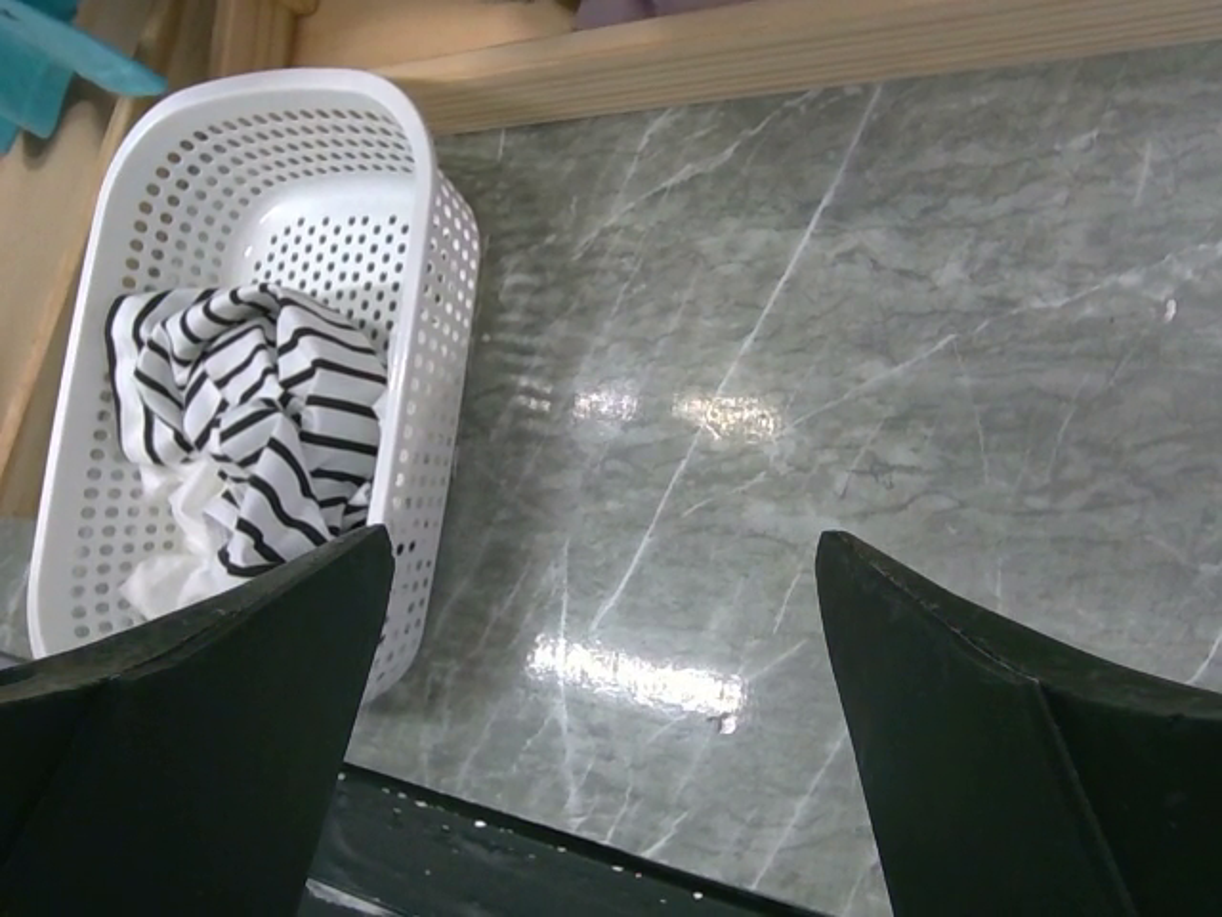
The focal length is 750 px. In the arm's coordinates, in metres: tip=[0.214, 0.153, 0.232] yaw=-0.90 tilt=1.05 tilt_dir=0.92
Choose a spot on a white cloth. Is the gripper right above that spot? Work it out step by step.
White cloth: at (249, 386)
Going straight down, the gripper lands at: (804, 548)
Gap right in the picture ≈ -0.265 m
Gap up in the picture ≈ 0.081 m
Picture right, in the arm's axes = (cos(yaw), sin(yaw)) = (cos(-0.90), sin(-0.90)) = (0.622, -0.783)
Picture up, in the arm's axes = (-sin(yaw), cos(yaw)) = (0.783, 0.622)
Move = gap right × picture right + gap up × picture up = -0.265 × (0.622, -0.783) + 0.081 × (0.783, 0.622) = (-0.101, 0.258) m
New position = tip + move = (0.214, 0.153) + (-0.101, 0.258) = (0.113, 0.411) m
Distance to move = √((-0.101)² + 0.258²) = 0.277 m
Lined up (within 0.02 m)? 0.277 ≥ 0.02, so no
